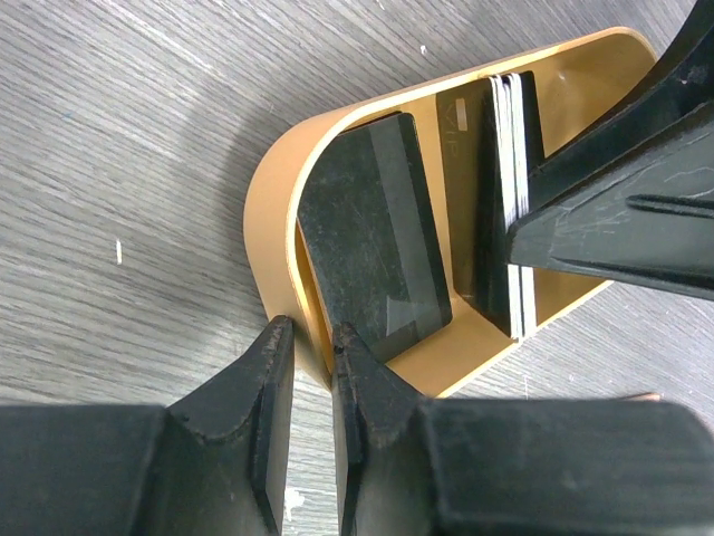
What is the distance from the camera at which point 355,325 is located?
0.562ft

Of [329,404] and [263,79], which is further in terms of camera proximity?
[329,404]

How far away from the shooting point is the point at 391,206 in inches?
6.74

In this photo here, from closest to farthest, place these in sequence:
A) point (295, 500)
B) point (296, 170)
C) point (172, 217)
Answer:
1. point (296, 170)
2. point (172, 217)
3. point (295, 500)

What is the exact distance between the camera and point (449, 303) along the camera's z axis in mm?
198

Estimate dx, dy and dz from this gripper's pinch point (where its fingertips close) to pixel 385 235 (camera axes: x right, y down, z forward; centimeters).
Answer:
(2.5, -3.0, 2.4)

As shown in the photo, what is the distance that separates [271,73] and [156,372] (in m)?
0.107

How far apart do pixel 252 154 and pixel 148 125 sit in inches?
1.36

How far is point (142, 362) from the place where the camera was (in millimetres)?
151

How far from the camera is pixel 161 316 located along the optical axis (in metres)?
0.152

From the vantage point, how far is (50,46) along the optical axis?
124mm

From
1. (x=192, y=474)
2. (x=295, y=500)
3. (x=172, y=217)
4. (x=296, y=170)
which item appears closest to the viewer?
(x=192, y=474)

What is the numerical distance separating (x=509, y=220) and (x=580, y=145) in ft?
0.149

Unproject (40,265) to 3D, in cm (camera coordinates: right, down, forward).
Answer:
(-9.1, -0.1, 13.0)

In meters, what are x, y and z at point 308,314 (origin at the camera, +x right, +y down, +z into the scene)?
(-0.014, 0.013, 0.132)

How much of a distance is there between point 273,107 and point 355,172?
0.036 meters

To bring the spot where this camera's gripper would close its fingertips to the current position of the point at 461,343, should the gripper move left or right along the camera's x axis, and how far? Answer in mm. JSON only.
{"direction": "right", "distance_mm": 54}

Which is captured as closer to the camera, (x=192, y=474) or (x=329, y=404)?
(x=192, y=474)

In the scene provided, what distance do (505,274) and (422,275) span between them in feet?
0.110

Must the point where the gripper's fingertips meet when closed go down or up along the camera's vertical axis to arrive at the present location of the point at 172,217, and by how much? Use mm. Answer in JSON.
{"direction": "up", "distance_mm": 35}

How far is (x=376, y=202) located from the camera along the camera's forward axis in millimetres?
167

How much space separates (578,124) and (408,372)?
14.8 cm

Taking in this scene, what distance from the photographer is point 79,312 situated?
5.44 inches

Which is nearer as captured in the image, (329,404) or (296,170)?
(296,170)

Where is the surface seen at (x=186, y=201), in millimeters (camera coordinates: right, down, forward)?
(-55, -21, 151)

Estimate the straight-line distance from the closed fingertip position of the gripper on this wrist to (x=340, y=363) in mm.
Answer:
45

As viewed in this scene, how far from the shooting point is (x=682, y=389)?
1.251 feet
